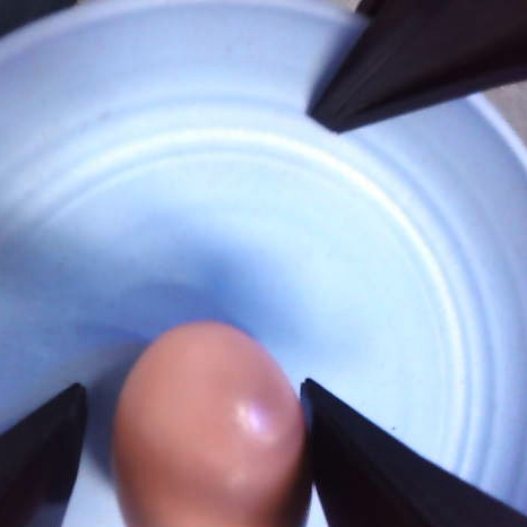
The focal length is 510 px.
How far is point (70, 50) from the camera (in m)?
0.13
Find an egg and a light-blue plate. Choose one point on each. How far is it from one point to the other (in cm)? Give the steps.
Egg: pixel (210, 440), depth ≈ 9.8 cm
Light-blue plate: pixel (117, 178), depth ≈ 14.7 cm
Gap across the image ≈ 6.4 cm
Depth gap = 14.7 - 9.8 = 4.9 cm
Straight-line distance = √(gap across the image² + depth gap²) = √(6.4² + 4.9²) = 8.1 cm
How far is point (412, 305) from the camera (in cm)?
16.3
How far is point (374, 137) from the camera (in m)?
0.16
